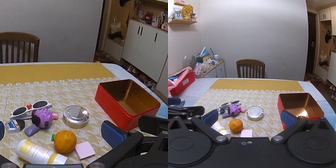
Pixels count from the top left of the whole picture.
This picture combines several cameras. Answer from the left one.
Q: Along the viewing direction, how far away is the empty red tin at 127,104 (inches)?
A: 22.2 inches
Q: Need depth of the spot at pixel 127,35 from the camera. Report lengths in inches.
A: 105.1 inches
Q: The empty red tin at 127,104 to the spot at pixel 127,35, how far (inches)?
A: 95.3 inches
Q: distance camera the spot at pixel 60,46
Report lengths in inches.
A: 55.4 inches
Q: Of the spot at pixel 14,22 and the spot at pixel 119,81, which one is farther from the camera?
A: The spot at pixel 14,22
